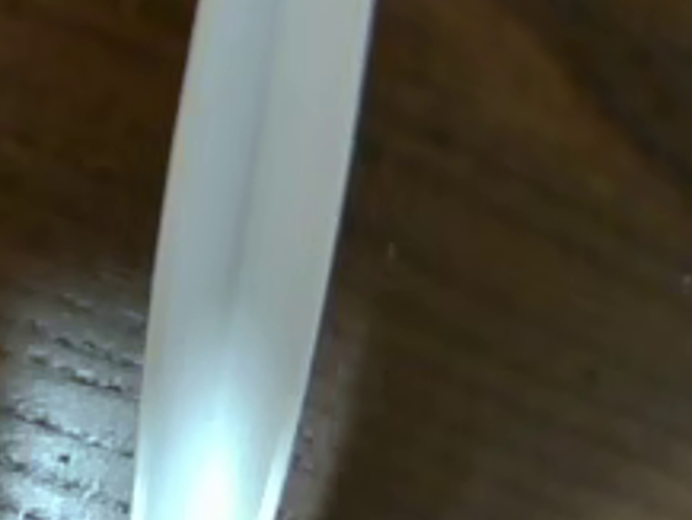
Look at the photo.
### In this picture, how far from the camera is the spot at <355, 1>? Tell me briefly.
Depth: 0.068 meters.

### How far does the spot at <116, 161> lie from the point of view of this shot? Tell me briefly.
About 0.070 meters.

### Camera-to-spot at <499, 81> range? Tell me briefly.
Looks like 0.072 meters.

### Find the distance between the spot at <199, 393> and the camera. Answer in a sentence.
Its depth is about 0.077 meters.

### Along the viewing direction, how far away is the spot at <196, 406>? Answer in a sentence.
It's roughly 0.077 meters from the lens.

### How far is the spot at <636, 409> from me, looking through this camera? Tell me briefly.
Approximately 0.086 meters.

